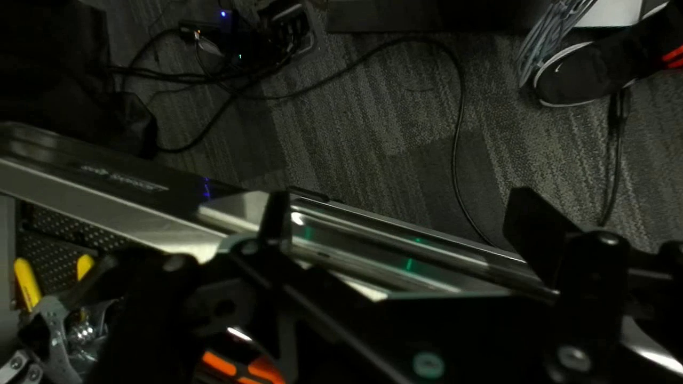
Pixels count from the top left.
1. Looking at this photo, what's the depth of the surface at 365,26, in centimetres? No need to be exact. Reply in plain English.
The surface at 365,26 lies at roughly 100 cm from the camera.
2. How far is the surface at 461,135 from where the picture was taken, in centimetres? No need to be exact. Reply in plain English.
Measured from the camera, the surface at 461,135 is 98 cm away.
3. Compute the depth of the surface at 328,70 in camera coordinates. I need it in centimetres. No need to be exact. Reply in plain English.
The surface at 328,70 appears at a camera distance of 106 cm.
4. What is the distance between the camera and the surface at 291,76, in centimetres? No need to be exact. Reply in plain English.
The range from the camera to the surface at 291,76 is 110 cm.
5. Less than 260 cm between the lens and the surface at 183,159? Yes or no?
Yes
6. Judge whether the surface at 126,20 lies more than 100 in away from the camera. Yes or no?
No
